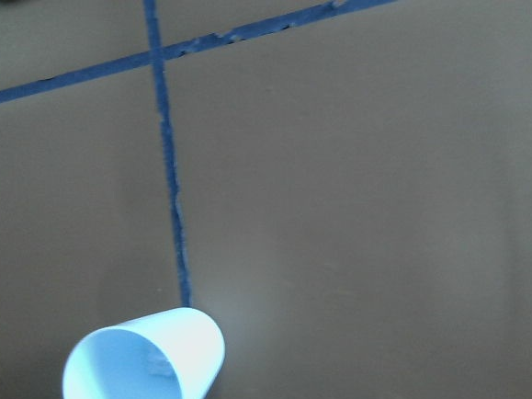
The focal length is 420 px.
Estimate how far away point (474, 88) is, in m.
0.252
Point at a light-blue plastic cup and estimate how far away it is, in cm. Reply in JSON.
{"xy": [140, 376], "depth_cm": 28.1}
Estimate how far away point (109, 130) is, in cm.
31.7
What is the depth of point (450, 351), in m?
0.264
